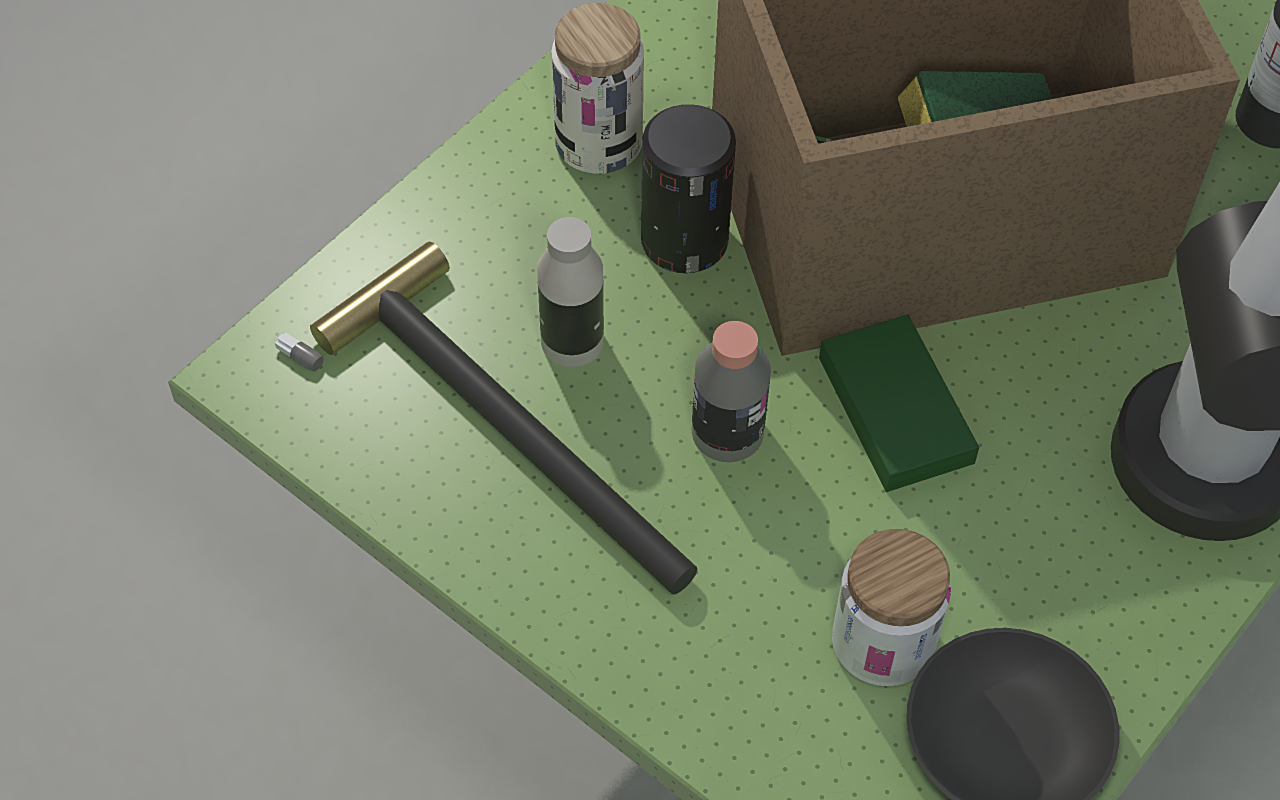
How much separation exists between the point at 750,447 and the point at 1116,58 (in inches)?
15.82

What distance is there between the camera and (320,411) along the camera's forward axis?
4.950 ft

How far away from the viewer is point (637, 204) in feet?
5.292

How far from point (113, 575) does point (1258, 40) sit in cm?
120.7

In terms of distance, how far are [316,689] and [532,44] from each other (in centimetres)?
86.3

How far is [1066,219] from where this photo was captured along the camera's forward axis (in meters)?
1.482

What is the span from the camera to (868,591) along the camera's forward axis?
132.1 cm

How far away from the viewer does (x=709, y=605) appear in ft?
4.683

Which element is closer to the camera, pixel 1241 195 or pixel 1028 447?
pixel 1028 447

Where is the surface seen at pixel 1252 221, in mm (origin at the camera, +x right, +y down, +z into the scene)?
(384, -112, 1325)

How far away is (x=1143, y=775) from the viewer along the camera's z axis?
2025mm

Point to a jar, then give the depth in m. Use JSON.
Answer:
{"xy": [598, 88], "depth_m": 1.539}

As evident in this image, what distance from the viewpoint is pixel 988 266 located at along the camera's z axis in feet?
4.946

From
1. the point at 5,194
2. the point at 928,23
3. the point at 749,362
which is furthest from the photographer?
the point at 5,194

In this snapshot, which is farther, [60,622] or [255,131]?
[255,131]

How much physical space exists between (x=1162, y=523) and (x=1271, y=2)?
20.42 inches

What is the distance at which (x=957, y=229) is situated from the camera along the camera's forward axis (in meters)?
1.459

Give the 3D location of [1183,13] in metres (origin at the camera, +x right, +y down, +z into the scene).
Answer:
(0.367, -0.261, 1.429)

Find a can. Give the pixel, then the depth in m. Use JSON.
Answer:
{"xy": [687, 187], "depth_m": 1.487}
